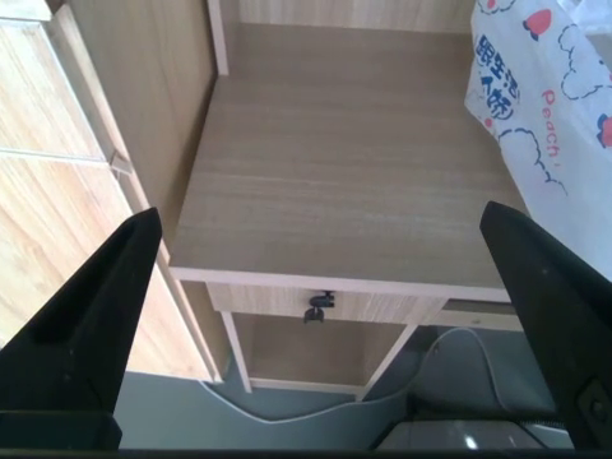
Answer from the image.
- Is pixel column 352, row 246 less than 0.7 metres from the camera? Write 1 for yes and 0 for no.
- 1
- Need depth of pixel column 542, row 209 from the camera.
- around 0.425 metres
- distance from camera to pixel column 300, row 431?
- around 0.965 metres
